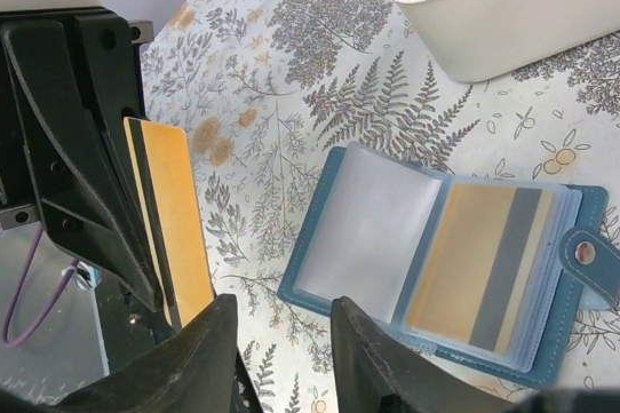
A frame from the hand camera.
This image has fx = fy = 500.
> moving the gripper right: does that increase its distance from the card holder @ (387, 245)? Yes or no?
no
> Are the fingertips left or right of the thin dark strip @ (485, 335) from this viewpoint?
left
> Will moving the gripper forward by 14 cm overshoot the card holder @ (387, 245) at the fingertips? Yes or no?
yes
